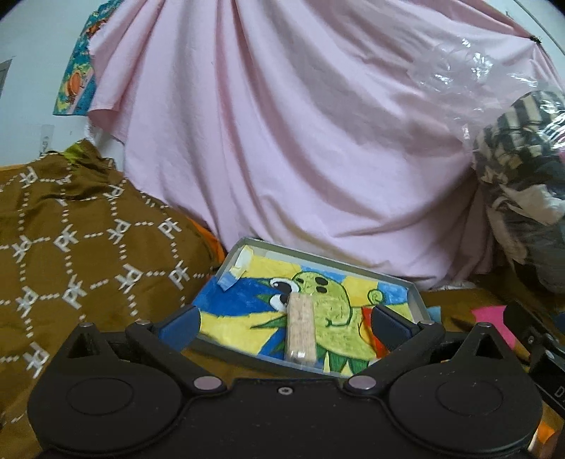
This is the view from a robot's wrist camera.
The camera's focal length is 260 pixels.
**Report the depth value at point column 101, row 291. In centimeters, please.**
24.1cm

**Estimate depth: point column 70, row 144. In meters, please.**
0.481m

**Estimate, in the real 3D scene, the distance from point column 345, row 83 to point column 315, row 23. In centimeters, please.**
16.4cm

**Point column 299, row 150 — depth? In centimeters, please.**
45.5cm

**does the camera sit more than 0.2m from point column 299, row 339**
yes

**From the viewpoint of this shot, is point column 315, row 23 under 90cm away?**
yes

